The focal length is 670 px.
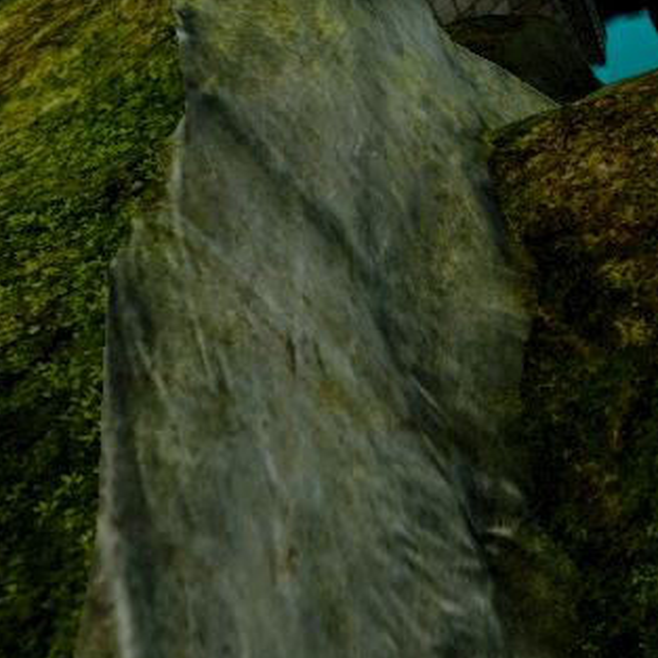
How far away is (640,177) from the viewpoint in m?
1.94

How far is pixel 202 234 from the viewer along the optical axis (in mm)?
1164

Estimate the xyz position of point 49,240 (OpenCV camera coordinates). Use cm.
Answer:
(-45, -14, 110)

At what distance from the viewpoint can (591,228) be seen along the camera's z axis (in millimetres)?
1931

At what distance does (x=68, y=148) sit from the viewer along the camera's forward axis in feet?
4.16

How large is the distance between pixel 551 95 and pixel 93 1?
25.8 feet

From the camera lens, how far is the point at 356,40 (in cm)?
194

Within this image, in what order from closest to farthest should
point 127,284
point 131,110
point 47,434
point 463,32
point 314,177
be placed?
point 47,434 → point 127,284 → point 131,110 → point 314,177 → point 463,32

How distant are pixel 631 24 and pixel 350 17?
1358 centimetres

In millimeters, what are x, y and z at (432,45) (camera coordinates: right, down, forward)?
(430, -1179, 2747)

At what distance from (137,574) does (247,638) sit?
0.59ft

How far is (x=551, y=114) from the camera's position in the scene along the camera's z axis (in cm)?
229

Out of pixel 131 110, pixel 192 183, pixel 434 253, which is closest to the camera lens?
pixel 192 183

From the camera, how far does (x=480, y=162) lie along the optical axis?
222 centimetres

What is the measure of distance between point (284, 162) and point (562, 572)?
43.3 inches

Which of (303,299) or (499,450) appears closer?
(303,299)

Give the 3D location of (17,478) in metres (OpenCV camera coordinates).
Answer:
(-0.39, 0.19, 0.88)

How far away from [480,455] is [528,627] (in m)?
0.38

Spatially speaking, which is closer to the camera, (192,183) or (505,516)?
(192,183)

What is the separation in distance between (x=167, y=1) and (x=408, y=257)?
31.6 inches

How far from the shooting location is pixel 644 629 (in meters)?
1.42

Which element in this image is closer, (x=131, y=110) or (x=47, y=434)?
(x=47, y=434)

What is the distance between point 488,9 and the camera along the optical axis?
36.5 ft
